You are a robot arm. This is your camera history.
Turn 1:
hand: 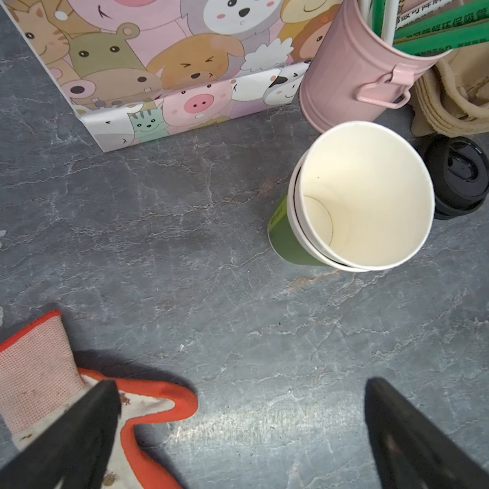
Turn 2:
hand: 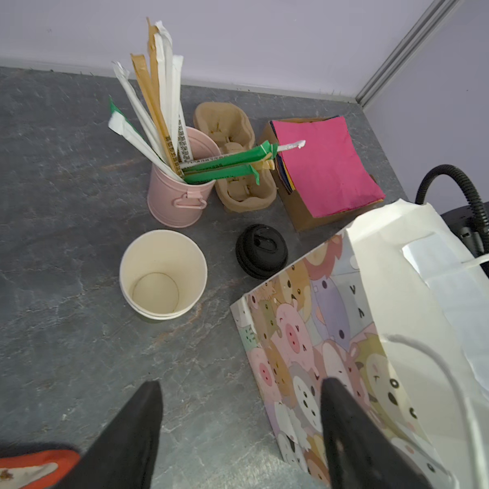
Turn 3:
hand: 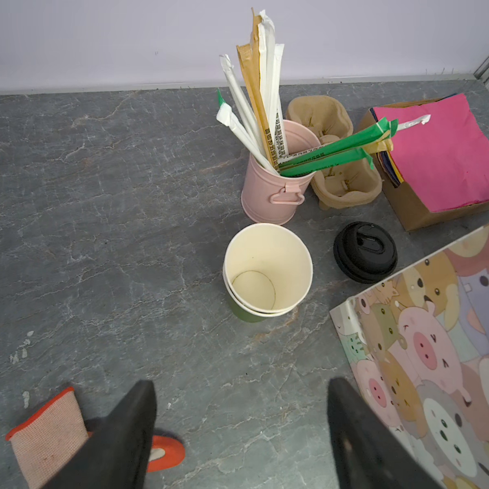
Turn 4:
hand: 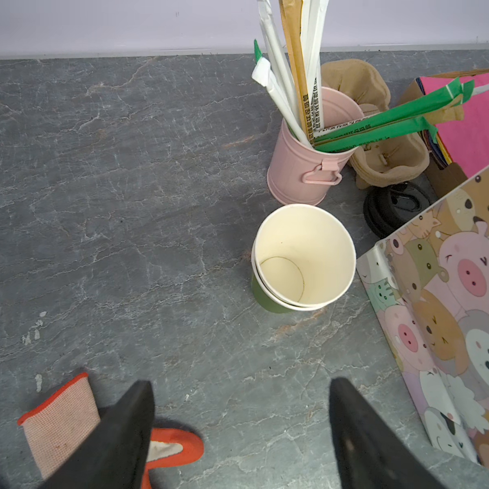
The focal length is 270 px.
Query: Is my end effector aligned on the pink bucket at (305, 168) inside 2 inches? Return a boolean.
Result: False
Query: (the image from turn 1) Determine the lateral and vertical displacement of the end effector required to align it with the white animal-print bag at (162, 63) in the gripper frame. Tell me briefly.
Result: Slide 1.9 inches to the left and 4.1 inches up.
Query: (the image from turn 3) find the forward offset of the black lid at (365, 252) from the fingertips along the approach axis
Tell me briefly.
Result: About 11.1 inches along the axis.
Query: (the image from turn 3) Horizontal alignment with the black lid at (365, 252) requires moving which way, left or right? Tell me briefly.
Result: Looks like right.
